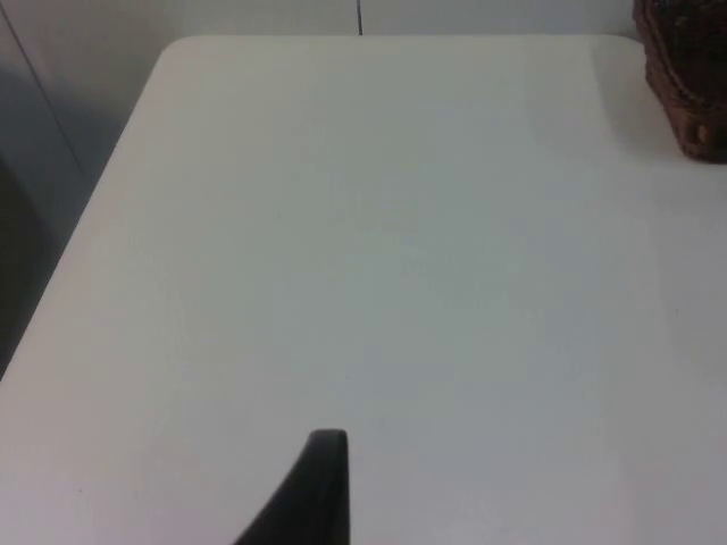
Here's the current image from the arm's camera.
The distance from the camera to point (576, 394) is 0.459 m.
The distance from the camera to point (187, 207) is 0.592 m.
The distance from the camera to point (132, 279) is 0.542 m.
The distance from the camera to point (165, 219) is 0.584 m.
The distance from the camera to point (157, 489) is 0.430 m.
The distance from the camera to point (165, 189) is 0.609 m.
